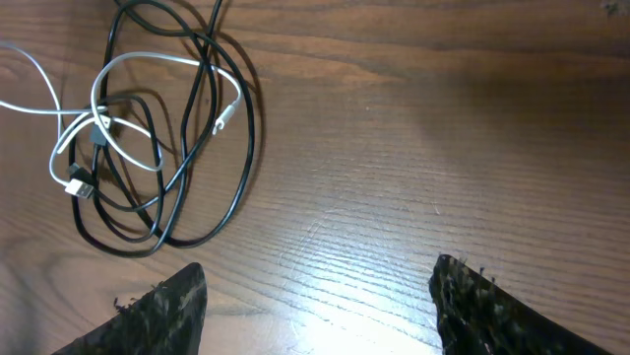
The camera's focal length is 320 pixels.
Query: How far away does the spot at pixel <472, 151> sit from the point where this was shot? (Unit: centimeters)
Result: 19.1 centimeters
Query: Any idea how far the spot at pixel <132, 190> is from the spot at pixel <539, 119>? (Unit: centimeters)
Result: 32.7 centimeters
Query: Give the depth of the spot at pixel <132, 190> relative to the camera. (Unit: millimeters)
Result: 303 millimeters
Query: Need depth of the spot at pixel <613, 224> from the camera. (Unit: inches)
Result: 6.5 inches
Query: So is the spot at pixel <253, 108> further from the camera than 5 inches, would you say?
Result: Yep
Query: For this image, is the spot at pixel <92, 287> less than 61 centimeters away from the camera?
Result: Yep
